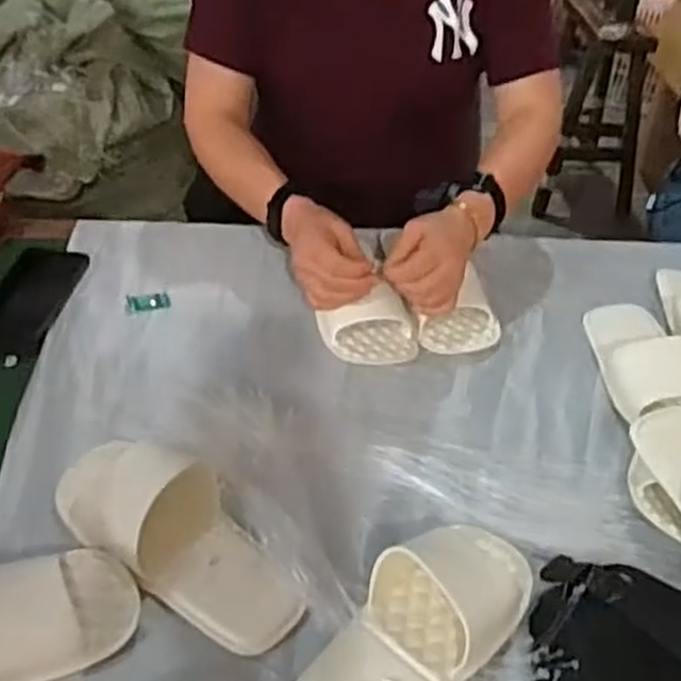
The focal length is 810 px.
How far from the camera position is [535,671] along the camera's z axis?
57.7 cm

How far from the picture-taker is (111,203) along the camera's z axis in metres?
1.682

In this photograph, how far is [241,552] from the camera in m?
0.640

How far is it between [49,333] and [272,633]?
0.400 metres

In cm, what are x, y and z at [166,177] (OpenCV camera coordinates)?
(-37.3, -35.0, 175.0)

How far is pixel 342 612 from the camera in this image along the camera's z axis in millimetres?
614

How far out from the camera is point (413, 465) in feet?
2.395

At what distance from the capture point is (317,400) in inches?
30.30

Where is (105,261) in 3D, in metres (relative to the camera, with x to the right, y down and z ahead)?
(-0.270, -0.091, 0.940)

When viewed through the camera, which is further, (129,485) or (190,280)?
(190,280)

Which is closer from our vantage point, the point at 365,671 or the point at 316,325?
the point at 365,671

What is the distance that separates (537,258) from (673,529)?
442 millimetres

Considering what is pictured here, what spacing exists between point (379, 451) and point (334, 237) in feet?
0.723

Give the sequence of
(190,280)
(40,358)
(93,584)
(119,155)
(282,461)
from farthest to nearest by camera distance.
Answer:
1. (119,155)
2. (190,280)
3. (40,358)
4. (282,461)
5. (93,584)

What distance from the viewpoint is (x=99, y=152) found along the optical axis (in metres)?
1.630

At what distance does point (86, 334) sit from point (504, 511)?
17.80 inches

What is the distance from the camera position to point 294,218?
0.852m

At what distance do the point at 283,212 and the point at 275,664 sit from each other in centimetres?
47.8

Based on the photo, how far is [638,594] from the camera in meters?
0.587

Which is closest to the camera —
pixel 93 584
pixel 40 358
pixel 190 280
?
pixel 93 584

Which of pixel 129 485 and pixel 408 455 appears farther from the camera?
pixel 408 455

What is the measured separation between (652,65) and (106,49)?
157.9cm

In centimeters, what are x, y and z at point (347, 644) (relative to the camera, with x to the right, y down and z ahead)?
(0.5, 21.6, 57.8)
